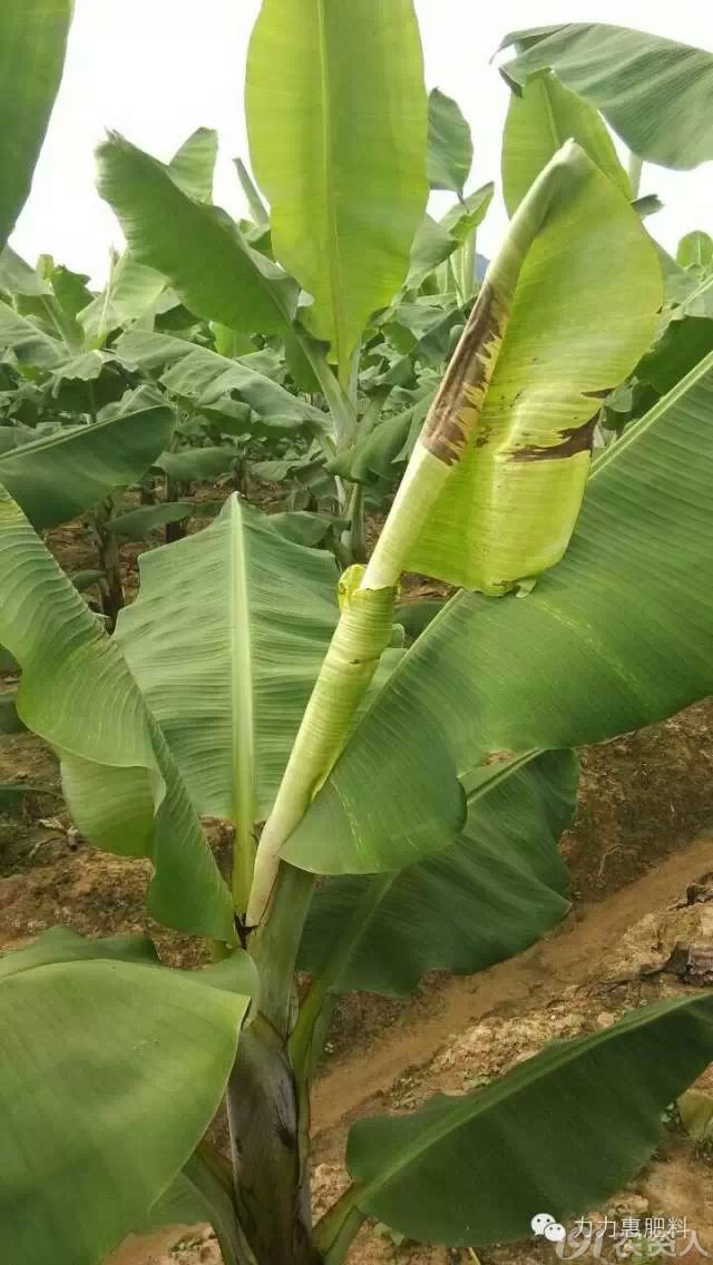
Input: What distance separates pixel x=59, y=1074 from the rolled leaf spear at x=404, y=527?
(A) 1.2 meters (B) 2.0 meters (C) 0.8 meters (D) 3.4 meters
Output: C
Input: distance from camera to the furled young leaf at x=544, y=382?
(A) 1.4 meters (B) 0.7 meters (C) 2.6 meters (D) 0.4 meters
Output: A
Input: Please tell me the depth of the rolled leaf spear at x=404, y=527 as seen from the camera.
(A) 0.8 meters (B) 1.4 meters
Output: B
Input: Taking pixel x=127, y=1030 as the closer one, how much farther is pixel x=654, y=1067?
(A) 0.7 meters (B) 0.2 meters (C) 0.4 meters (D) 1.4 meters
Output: A
